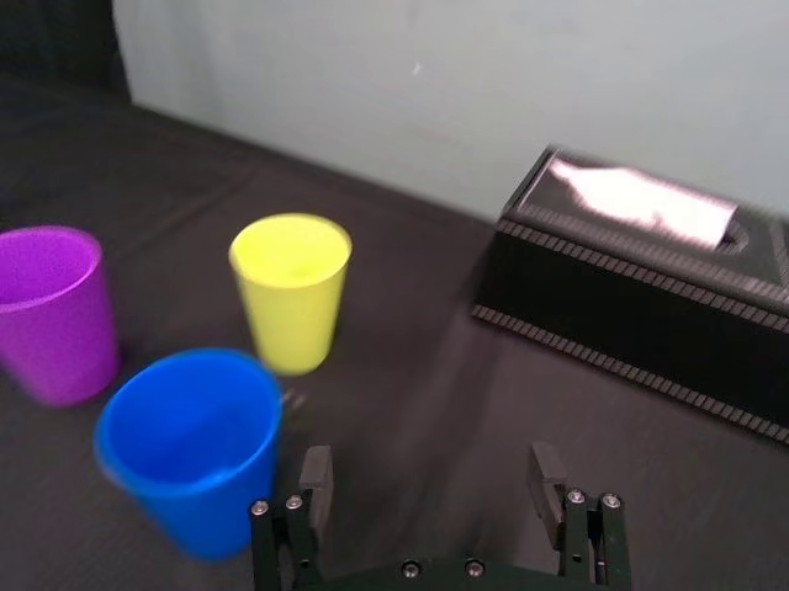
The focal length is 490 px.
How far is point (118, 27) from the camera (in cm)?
88.2
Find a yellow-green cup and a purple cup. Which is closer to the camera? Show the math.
Yellow-green cup: pixel (292, 289), depth ≈ 24.9 cm
Purple cup: pixel (52, 315), depth ≈ 22.4 cm
Comparison: 22.4 < 24.9
Closer to the camera: purple cup
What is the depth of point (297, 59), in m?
0.764
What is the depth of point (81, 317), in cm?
23.9
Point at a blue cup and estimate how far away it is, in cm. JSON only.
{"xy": [191, 442], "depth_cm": 23.0}
